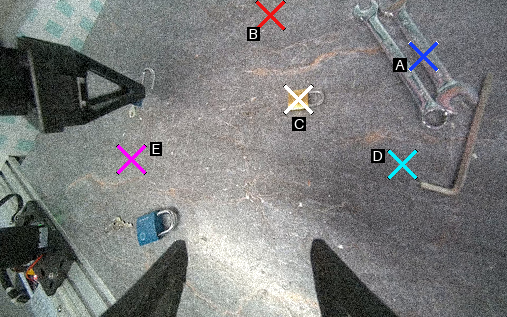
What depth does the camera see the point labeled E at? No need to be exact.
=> Depth: 31 cm.
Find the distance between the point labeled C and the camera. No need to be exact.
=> Roughly 22 cm.
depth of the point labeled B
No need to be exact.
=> Looks like 27 cm.
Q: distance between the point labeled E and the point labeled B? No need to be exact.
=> I'd say 32 cm.
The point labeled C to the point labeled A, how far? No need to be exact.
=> It's about 13 cm.
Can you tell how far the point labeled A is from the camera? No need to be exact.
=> That's 19 cm.
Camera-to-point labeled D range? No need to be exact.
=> Depth: 18 cm.
